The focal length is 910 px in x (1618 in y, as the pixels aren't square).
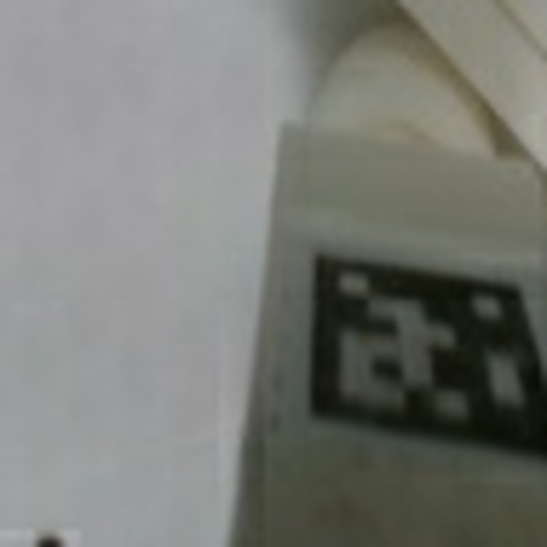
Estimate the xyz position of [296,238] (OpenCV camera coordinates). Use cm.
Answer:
(0.2, -0.2, 9.1)

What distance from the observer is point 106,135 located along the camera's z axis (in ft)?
0.506

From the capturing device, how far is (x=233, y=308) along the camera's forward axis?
6.08 inches

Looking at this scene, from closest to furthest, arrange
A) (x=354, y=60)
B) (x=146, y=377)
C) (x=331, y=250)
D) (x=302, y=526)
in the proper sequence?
(x=302, y=526) → (x=331, y=250) → (x=354, y=60) → (x=146, y=377)

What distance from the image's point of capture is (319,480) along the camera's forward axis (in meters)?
0.068

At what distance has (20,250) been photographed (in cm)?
16.0

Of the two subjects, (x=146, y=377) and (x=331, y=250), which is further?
(x=146, y=377)

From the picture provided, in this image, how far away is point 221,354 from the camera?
0.156 m

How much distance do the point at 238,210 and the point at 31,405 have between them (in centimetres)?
4.2

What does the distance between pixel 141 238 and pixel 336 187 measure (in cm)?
6.3

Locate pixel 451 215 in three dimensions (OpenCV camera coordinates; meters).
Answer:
(0.019, -0.003, 0.098)

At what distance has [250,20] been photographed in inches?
5.77

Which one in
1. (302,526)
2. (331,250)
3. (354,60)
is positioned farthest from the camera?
(354,60)

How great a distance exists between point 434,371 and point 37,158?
97 millimetres

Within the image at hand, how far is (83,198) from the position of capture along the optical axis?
0.157 meters

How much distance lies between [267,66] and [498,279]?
0.226 feet

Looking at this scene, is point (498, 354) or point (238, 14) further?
point (238, 14)

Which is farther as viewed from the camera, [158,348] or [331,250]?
[158,348]

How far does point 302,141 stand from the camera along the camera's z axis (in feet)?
0.342

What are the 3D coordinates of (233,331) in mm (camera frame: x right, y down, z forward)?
(-7, 5, 155)

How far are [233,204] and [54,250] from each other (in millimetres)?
31

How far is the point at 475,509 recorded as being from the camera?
0.066m
